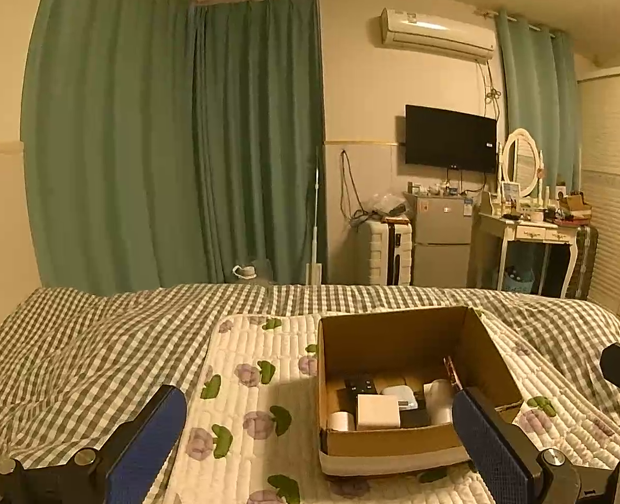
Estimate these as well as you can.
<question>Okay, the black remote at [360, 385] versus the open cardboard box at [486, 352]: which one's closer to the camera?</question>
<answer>The open cardboard box</answer>
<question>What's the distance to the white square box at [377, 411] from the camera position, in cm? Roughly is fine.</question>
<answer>33 cm</answer>
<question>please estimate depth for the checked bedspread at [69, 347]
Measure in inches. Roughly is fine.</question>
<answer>16 in</answer>
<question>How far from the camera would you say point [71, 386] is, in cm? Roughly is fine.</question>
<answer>30 cm</answer>
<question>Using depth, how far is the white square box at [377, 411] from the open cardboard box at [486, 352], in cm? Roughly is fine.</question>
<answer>16 cm</answer>
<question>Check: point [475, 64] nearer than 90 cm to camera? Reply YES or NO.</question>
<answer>NO</answer>
